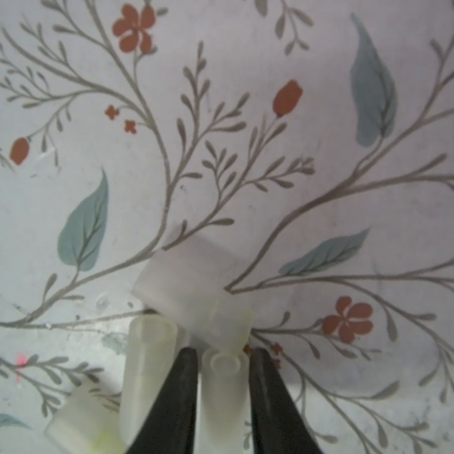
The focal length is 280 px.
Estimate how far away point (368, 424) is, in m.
0.100
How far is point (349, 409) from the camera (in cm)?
9.9
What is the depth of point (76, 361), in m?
0.104
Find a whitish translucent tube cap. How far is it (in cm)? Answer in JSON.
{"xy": [82, 427], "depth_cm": 10.0}
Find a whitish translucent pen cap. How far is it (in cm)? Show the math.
Pixel: (177, 287)
Opposite edges: (148, 261), (251, 328)
Apparent span = √((251 - 148)² + (328 - 261)²) = 123 px
True span ≈ 3.9 cm
Depth = focal length × true span / apparent span = 280 × 3.9 / 123 = 8.9 cm
